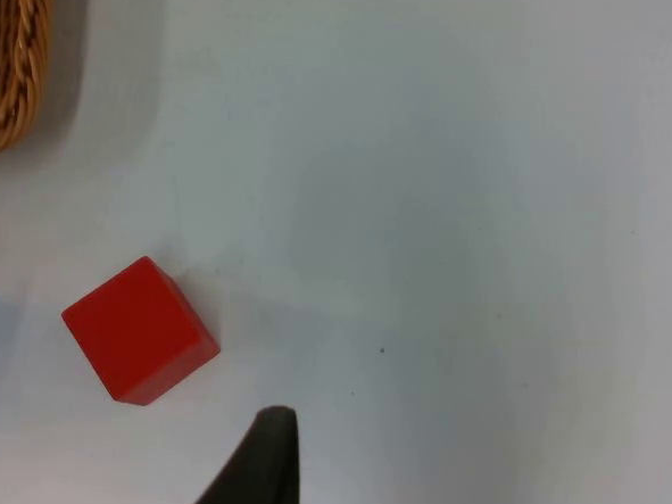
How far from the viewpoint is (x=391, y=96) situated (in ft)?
1.333

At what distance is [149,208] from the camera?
0.389m

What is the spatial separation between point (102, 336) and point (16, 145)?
0.151 meters

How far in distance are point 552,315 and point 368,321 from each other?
9.6 cm

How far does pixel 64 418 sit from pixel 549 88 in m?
0.322

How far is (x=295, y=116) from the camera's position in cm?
40.4

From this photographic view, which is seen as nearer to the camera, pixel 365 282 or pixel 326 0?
pixel 365 282

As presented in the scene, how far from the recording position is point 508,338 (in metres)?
0.364

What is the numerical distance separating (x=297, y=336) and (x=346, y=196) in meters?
0.084

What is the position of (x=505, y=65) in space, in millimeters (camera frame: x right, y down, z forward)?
(99, -109, 411)

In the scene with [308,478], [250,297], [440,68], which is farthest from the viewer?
[440,68]

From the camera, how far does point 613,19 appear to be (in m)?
0.418

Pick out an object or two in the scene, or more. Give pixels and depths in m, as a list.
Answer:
- red cube [140,329]: 0.318 m

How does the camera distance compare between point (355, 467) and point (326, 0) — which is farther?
point (326, 0)

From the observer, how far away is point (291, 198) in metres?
0.389

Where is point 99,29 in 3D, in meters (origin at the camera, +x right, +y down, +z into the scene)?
(-0.142, -0.134, 0.423)

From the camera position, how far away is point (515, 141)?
15.61 inches

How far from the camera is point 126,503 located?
13.55 inches
